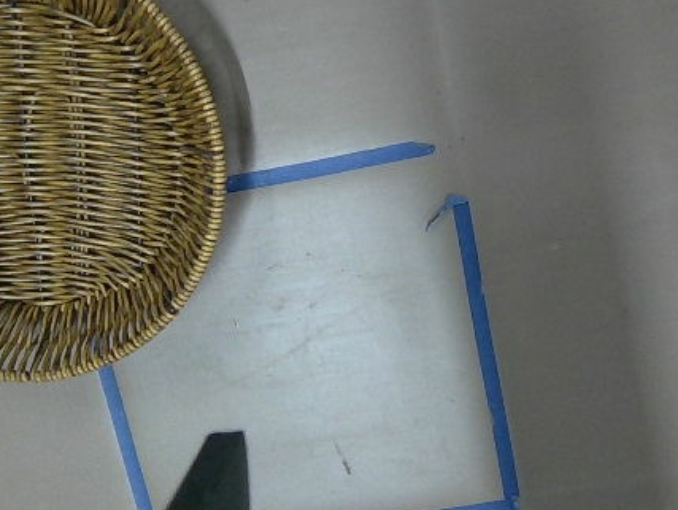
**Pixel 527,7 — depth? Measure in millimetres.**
About 395 mm.

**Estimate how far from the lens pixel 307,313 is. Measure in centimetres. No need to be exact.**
About 45 cm.

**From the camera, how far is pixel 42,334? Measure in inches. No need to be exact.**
About 18 in.

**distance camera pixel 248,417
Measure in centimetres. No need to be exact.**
About 48 cm.

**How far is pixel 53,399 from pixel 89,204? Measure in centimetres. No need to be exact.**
About 13 cm.

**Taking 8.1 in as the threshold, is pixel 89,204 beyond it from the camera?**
Yes.

